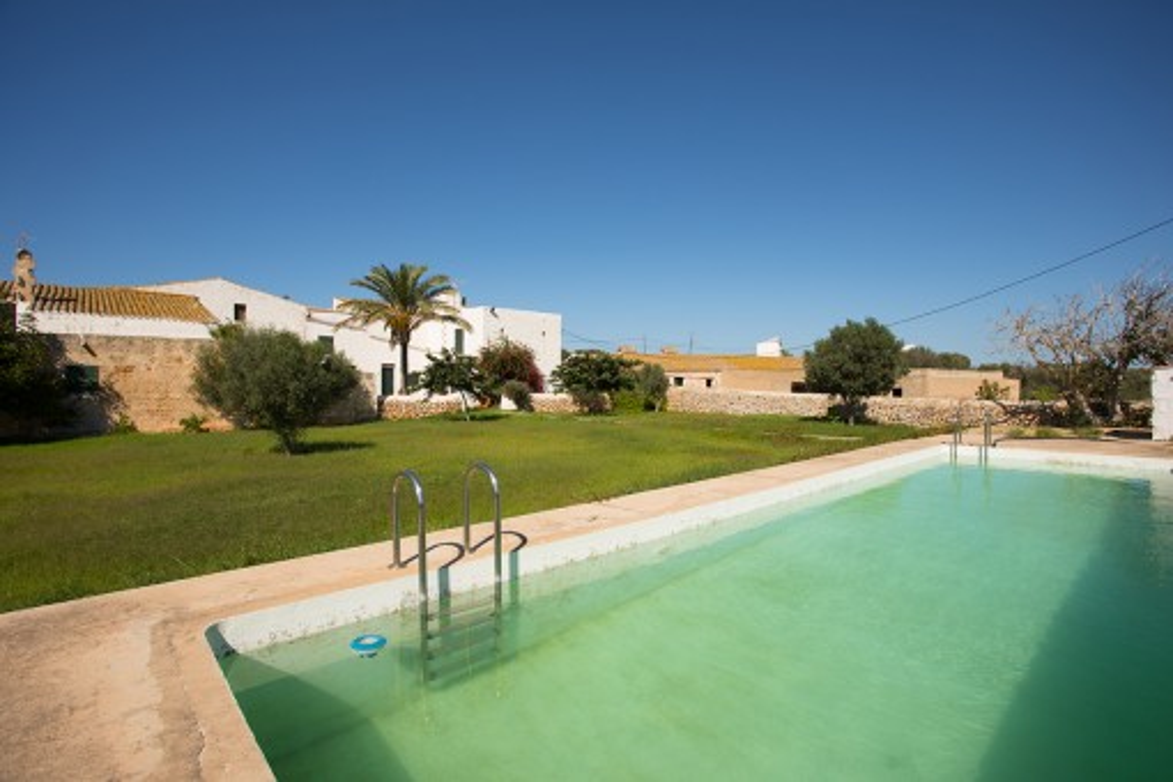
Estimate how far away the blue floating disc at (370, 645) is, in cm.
467.2
